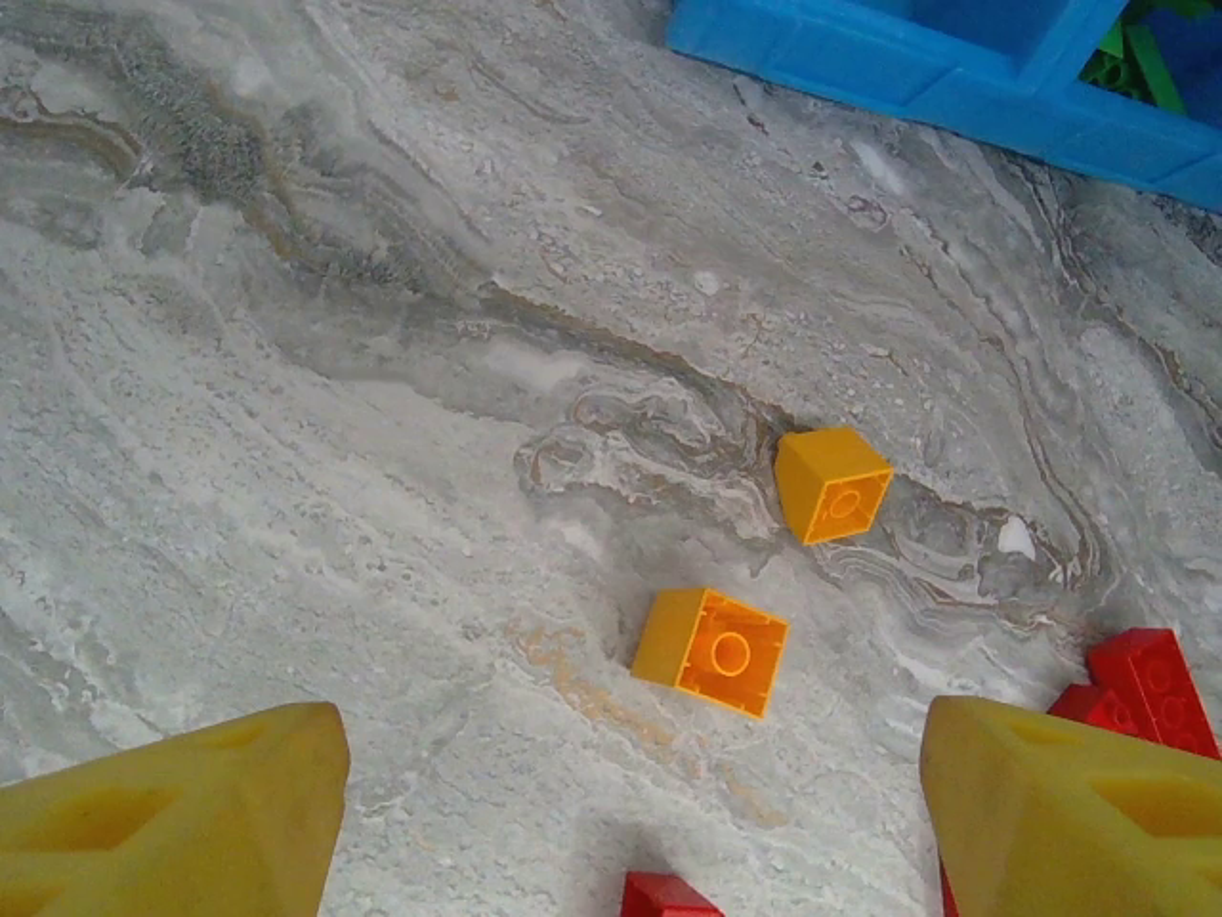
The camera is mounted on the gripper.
Quick one: depth of the blue tray?
295 mm
Width across the small orange-yellow plastic brick seen at (711,648), please.
31 mm
In the real world, how long is the small orange-yellow plastic brick seen at (711,648)?
45 mm
Tell me the distance between the small orange-yellow plastic brick seen at (711,648) and the blue tray seen at (978,67).
251 mm
